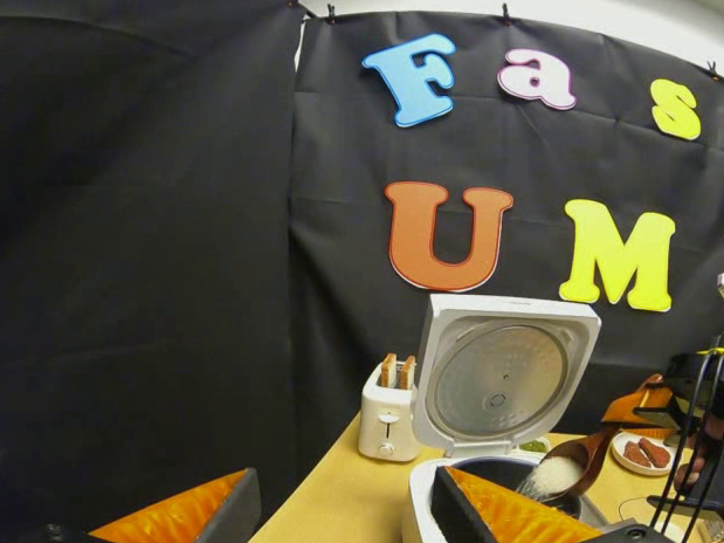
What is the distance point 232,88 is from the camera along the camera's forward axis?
2.621ft

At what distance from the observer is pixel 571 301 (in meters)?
0.893

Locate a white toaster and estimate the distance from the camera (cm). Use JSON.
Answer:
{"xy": [386, 419], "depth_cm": 65.9}

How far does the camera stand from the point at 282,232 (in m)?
0.977

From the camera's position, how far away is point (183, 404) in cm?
72.9

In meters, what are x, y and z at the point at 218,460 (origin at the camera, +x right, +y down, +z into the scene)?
(-0.375, 0.541, 0.793)

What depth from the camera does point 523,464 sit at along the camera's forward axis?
44.2 centimetres

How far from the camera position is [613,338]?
847mm

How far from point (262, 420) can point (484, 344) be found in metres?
0.746

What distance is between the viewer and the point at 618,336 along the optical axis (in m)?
0.843

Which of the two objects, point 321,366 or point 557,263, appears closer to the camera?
point 557,263

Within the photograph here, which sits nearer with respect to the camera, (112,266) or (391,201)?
(112,266)

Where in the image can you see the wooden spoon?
(573, 462)

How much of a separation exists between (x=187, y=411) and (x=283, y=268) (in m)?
0.485

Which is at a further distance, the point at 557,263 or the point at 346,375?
the point at 346,375

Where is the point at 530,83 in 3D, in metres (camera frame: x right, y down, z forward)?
(0.486, -0.642, 0.888)

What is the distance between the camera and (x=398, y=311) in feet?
3.278

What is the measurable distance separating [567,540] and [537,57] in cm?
125.1

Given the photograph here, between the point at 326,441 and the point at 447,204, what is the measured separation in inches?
34.46
